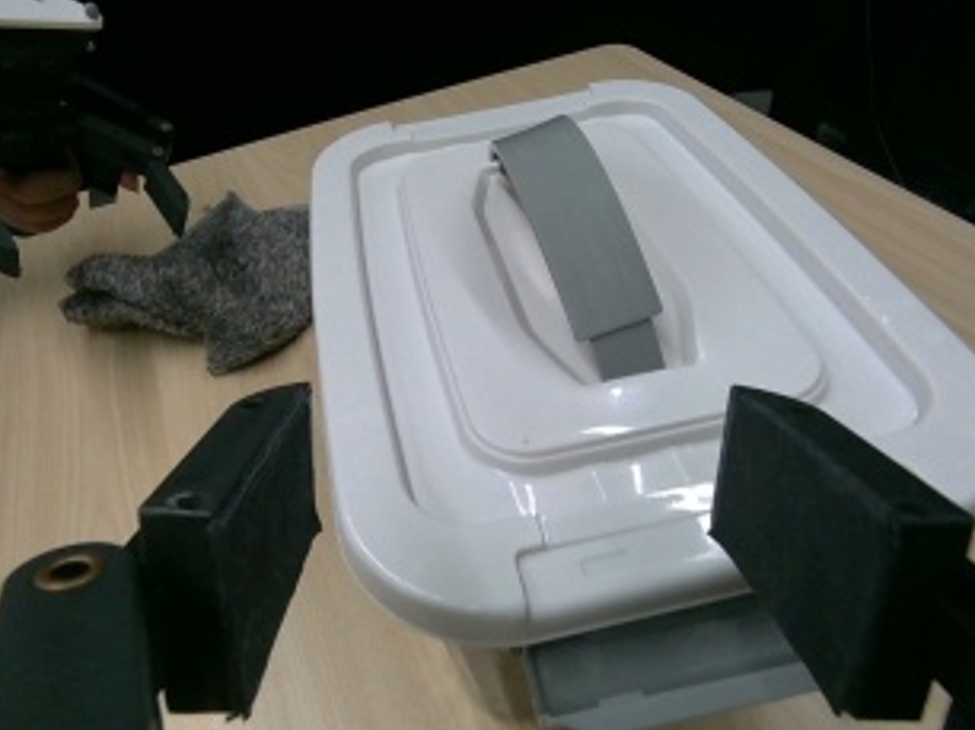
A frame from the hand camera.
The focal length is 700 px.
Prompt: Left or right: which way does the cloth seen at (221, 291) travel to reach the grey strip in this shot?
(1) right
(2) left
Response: 1

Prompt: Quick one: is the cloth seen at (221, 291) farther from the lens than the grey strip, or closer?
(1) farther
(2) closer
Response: 1

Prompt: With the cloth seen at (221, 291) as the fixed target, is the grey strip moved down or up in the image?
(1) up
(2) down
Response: 2

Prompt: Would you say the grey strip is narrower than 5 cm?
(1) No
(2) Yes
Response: 2

